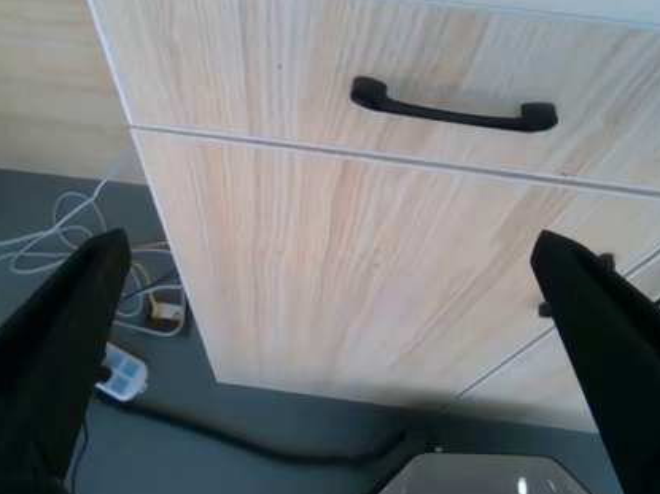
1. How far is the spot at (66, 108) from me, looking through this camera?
The range from the camera to the spot at (66, 108) is 95.7 cm.
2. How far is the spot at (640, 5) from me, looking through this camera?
The range from the camera to the spot at (640, 5) is 27.6 cm.
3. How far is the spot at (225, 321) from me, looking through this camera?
The range from the camera to the spot at (225, 321) is 68.3 cm.
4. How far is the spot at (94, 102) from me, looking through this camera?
The range from the camera to the spot at (94, 102) is 94.1 cm.
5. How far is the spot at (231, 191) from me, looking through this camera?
The range from the camera to the spot at (231, 191) is 43.5 cm.
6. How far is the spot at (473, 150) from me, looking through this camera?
The range from the camera to the spot at (473, 150) is 37.6 cm.
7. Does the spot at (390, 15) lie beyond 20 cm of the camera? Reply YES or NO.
YES
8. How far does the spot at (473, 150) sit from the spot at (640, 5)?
The straight-line distance between the spot at (640, 5) and the spot at (473, 150) is 12.6 cm.
